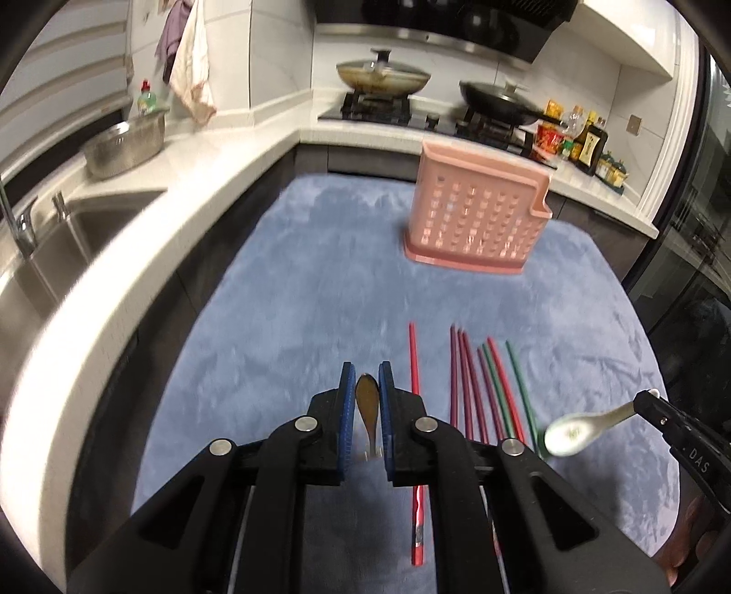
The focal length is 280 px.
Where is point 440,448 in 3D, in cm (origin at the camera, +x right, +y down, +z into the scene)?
(1.9, 3.9, 6.3)

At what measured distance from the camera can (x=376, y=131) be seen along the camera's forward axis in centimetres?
63.4

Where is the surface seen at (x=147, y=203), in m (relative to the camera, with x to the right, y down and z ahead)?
(-0.344, -0.147, 0.326)

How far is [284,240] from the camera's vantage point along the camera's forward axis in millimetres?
376

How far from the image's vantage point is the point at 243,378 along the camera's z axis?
241mm

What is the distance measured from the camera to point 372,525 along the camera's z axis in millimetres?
165

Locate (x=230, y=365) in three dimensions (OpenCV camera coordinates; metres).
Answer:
(-0.133, 0.068, 0.248)

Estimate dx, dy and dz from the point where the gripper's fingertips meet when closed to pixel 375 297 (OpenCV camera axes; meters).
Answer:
(0.011, -0.034, 0.193)

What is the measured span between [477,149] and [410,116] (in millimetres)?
282

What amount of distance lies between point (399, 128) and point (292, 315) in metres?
0.652

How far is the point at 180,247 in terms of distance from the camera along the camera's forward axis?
0.966ft

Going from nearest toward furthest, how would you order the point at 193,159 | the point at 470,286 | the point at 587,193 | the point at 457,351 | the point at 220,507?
1. the point at 220,507
2. the point at 457,351
3. the point at 470,286
4. the point at 193,159
5. the point at 587,193

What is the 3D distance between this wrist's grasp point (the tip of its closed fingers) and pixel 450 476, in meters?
0.081

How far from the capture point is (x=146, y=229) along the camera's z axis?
280 millimetres

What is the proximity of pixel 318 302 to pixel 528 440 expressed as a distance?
270 mm

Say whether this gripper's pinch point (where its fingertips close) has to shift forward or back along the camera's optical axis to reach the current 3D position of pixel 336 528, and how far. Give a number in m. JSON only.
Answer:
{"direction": "forward", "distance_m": 0.031}

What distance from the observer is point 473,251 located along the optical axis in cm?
35.1

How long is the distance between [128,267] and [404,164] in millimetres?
663

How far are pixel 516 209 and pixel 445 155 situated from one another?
111 mm

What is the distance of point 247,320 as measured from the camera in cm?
28.5

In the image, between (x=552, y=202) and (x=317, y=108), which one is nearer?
(x=552, y=202)

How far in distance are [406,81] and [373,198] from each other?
537 millimetres

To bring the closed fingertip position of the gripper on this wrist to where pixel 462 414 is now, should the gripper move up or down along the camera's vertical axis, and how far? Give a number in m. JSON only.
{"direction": "down", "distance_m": 0.075}

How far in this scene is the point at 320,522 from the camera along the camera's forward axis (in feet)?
0.536

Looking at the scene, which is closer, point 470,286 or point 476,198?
point 476,198

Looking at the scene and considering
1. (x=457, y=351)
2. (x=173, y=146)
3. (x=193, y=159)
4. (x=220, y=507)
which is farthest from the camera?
(x=173, y=146)
